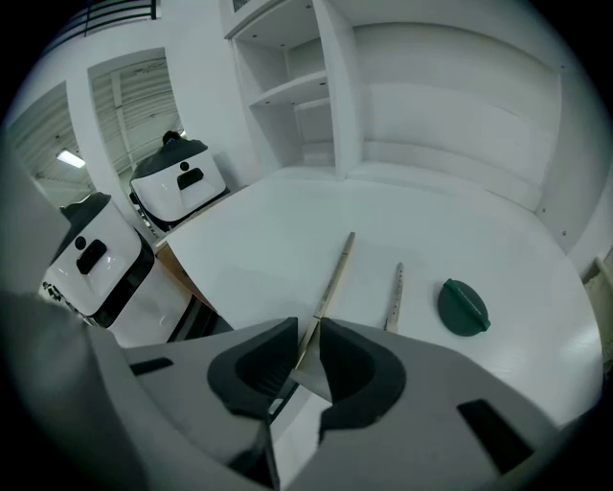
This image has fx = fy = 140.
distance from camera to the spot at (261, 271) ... 16.1 centimeters
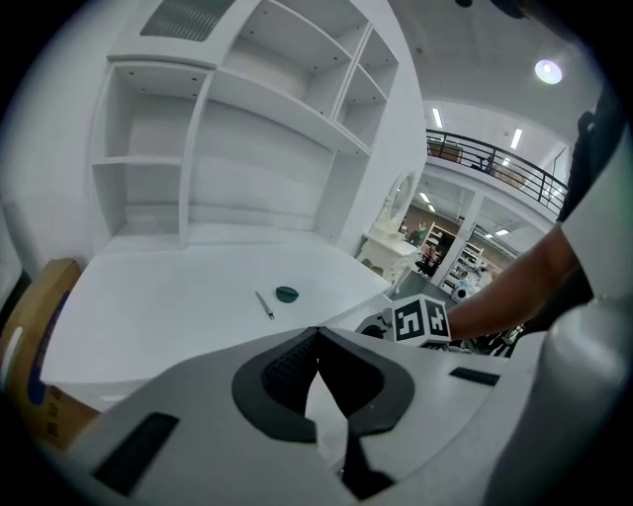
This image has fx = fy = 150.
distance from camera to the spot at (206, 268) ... 34.3 centimeters
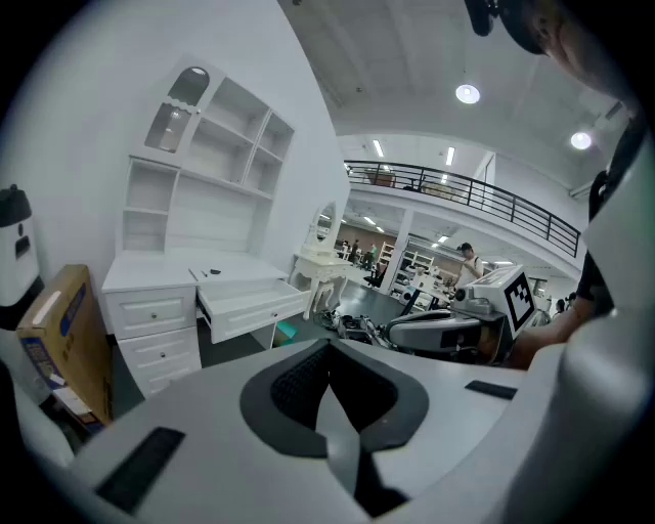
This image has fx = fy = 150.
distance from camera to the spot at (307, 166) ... 159.2 centimeters
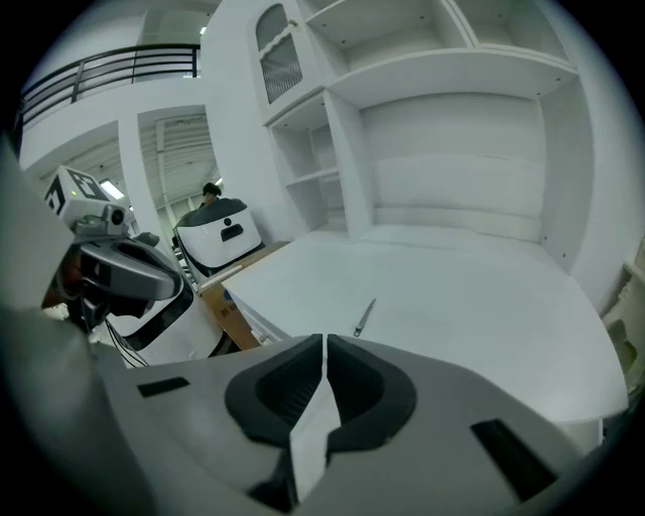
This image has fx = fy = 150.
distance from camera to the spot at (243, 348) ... 79.1 centimeters
